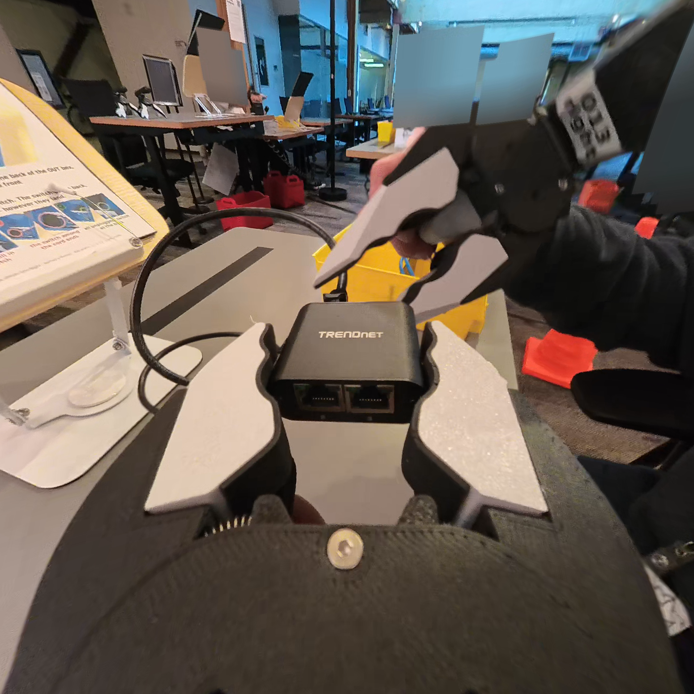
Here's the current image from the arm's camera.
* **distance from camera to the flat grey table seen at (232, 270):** 668 millimeters
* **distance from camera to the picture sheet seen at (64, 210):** 311 millimeters
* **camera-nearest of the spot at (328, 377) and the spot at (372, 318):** the spot at (328, 377)
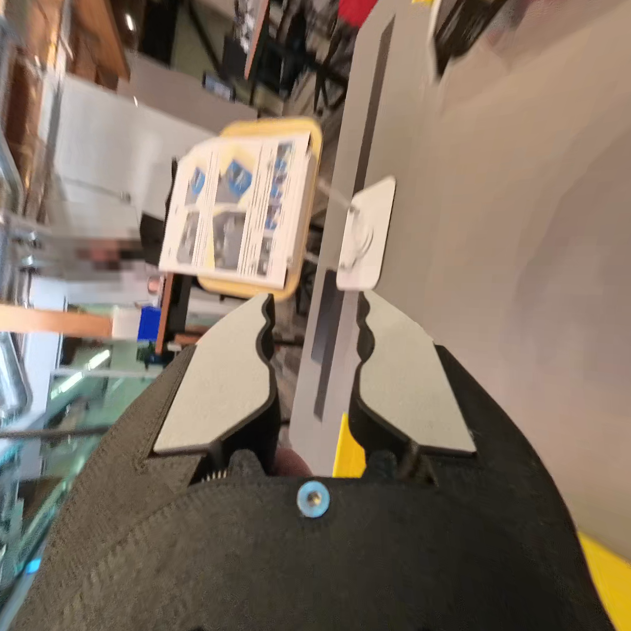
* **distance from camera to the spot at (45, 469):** 3294 millimeters
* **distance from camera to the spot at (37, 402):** 3242 millimeters
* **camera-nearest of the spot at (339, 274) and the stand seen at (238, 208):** the stand seen at (238, 208)
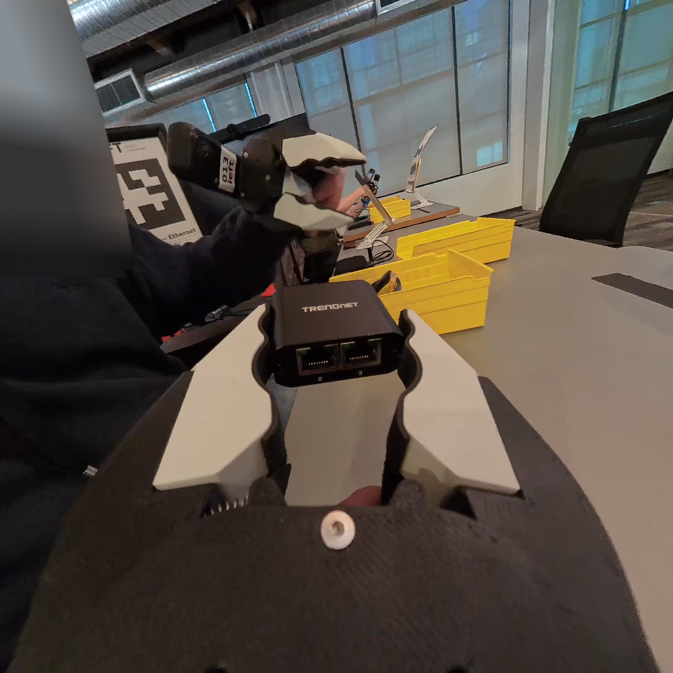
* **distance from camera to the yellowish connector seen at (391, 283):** 531 millimeters
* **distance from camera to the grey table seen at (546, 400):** 325 millimeters
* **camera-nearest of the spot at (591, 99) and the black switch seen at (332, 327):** the black switch seen at (332, 327)
